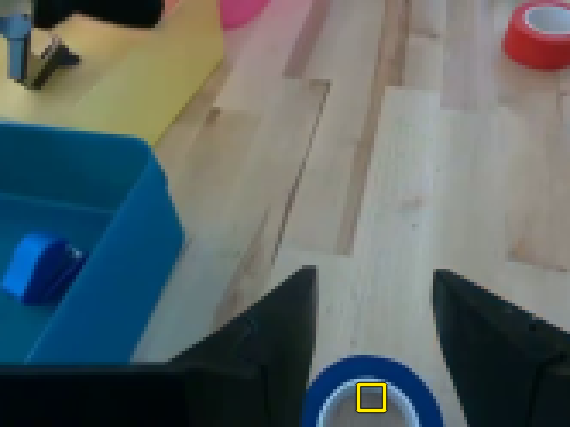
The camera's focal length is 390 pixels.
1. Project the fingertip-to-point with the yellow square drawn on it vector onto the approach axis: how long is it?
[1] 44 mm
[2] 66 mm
[1] 44 mm
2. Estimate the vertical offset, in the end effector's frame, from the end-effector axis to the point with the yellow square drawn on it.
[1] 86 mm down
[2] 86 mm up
[1] 86 mm down
